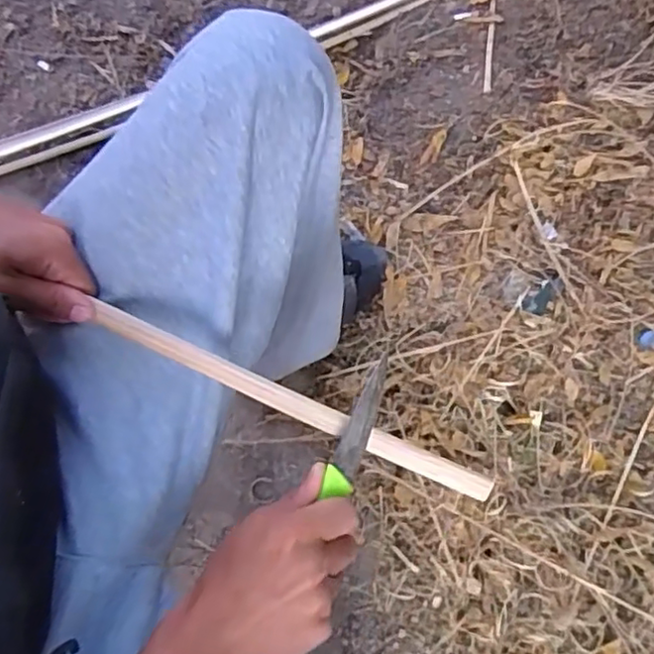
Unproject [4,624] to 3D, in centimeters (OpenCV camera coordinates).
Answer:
(-15.0, 13.8, 29.7)

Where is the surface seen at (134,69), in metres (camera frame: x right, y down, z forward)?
(-0.299, -0.399, 0.994)

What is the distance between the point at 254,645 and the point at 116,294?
24.8 centimetres

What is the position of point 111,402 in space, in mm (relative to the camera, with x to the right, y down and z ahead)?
(-156, 55, 463)

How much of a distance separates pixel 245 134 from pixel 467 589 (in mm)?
569

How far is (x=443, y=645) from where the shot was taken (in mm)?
719

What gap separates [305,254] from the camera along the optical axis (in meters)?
0.60

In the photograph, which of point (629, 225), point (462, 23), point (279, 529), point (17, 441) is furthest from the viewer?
point (462, 23)

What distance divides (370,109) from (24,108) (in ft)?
1.72

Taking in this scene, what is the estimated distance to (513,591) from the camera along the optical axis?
71.6 centimetres

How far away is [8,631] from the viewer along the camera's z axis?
298mm

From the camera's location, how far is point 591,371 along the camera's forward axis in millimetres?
794

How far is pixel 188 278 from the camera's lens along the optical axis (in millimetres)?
456

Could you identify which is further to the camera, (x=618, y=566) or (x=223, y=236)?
(x=618, y=566)

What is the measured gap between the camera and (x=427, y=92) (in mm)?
939

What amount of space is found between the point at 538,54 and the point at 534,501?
0.62 metres

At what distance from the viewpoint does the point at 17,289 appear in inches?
16.38

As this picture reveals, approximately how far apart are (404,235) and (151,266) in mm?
488

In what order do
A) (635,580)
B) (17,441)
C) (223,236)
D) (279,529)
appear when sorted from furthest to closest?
(635,580) > (223,236) > (279,529) > (17,441)

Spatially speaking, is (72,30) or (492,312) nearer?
(492,312)

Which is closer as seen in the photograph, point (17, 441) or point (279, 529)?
point (17, 441)

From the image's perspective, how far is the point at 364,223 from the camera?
2.910 ft

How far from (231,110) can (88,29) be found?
0.76m
